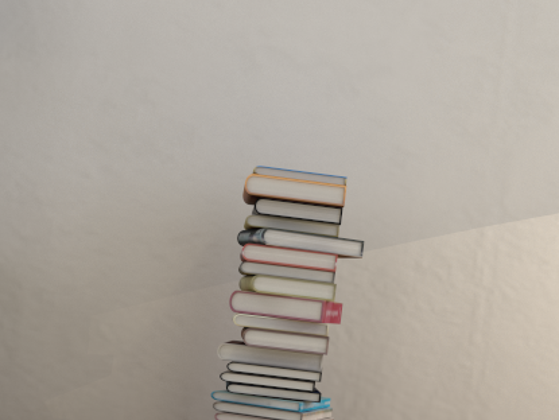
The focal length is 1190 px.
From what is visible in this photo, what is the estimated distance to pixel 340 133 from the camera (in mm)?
2835

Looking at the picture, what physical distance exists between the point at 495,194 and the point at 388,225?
0.27 m

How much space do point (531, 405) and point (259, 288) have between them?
843 mm

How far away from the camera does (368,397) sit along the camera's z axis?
279cm

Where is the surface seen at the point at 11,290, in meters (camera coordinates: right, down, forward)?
(-0.61, 0.18, 2.77)

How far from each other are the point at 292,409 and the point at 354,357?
48 centimetres

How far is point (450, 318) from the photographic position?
2.81m

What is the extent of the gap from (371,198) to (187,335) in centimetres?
54

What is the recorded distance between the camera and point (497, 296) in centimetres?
282

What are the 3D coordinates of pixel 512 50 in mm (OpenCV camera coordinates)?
(564, -387, 2869)

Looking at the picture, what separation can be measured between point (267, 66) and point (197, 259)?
0.48 metres

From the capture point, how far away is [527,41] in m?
2.87

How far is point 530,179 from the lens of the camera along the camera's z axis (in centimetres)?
285

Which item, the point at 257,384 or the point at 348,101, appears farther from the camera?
the point at 348,101

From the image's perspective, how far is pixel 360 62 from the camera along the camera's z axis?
285 cm

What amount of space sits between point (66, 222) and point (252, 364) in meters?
0.68

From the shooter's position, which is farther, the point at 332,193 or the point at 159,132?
the point at 159,132

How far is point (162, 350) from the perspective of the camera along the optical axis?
2775mm

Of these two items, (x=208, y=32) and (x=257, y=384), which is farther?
(x=208, y=32)

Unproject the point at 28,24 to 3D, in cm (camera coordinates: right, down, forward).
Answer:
(-58, -43, 282)

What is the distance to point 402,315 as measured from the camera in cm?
281
